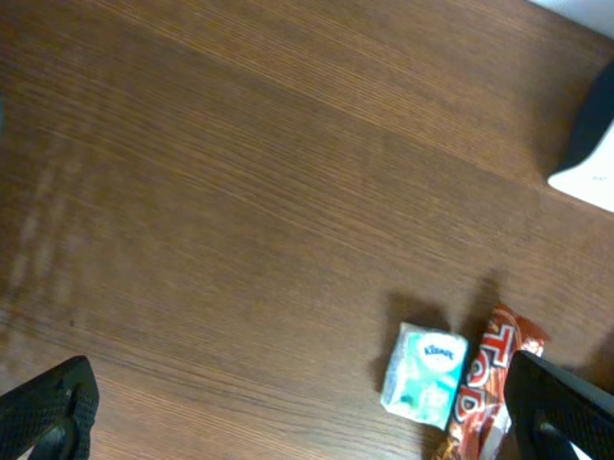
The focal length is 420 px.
The z-distance from the camera to the spot at pixel column 567, row 222 is 0.369 m.
The direct distance between the spot at pixel column 445, row 183 and the spot at pixel column 567, row 222 works out to 0.118 m.
The spot at pixel column 445, row 183 appears at a camera distance of 0.359 m.
The z-distance from the camera to the spot at pixel column 369, row 197 is 0.355 m.
From the lens, the spot at pixel column 434, row 41 is about 0.354 m away.
The spot at pixel column 124, row 198 lies at roughly 0.340 m from the camera.
The estimated depth of the spot at pixel column 461, row 344 from the camera is 0.334 m.
